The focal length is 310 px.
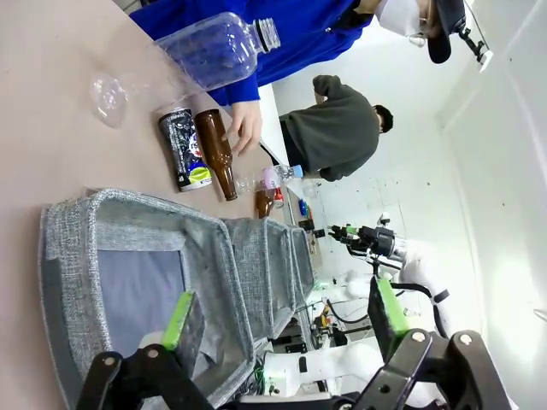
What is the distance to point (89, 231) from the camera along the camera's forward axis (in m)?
0.19

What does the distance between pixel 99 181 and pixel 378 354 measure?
0.94 m

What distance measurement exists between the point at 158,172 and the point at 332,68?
2955mm

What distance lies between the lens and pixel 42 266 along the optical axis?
204 mm

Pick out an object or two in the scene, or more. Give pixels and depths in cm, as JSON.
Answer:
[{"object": "dark can", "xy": [185, 146], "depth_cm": 46.1}]

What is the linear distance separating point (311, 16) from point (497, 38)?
2204 mm

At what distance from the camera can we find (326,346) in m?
2.28

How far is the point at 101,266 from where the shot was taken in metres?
0.28

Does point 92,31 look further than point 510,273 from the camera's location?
No

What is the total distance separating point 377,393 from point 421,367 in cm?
2.2

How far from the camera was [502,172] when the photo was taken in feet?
7.79

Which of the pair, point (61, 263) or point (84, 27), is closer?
point (61, 263)

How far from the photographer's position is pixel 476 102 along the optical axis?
8.195 ft

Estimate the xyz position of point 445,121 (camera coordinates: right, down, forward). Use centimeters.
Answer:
(216.8, -111.1, 339.1)

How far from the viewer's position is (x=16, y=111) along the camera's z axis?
20.3cm

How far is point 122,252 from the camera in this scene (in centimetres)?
31.9

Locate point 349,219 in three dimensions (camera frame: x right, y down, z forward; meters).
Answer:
(1.013, 0.125, 4.043)
